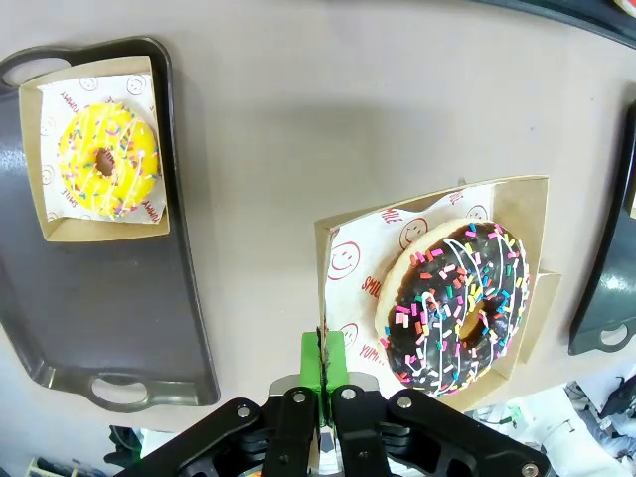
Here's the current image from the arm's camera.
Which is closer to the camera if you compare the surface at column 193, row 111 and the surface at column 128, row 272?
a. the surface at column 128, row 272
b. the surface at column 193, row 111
b
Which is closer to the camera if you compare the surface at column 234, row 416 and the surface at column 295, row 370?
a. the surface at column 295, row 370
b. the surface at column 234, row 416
b
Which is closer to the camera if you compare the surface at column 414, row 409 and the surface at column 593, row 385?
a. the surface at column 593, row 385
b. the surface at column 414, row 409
b
